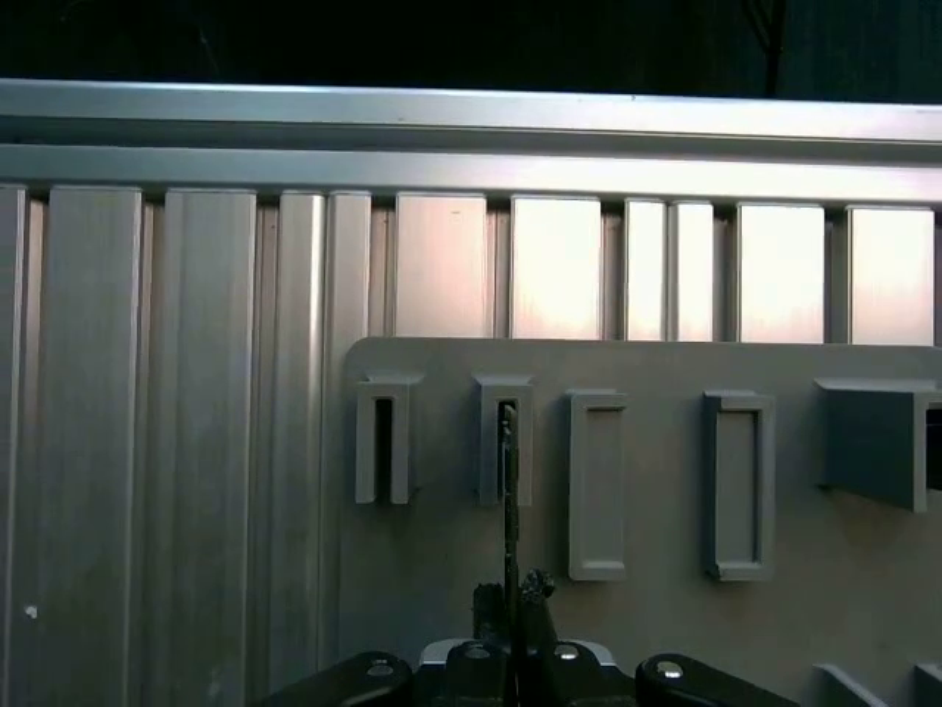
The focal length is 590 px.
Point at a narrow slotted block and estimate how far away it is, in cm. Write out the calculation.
Location: (596, 411)
Opposite edges: (596, 579), (598, 391)
Size in pixels = √((598 - 596)² + (579 - 391)²) = 188 px
True size ≈ 5.9 cm
Distance from the camera = focal length · true size / size in pixels = 590 · 5.9 / 188 = 18.5 cm
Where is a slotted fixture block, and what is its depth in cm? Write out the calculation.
Location: (384, 396)
Opposite edges: (383, 483), (389, 374)
Size in pixels = √((389 - 383)² + (483 - 374)²) = 109 px
True size ≈ 3.4 cm
Distance from the camera = focal length · true size / size in pixels = 590 · 3.4 / 109 = 18.4 cm
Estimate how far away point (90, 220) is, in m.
0.198
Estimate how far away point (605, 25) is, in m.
1.020
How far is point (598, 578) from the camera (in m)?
0.181
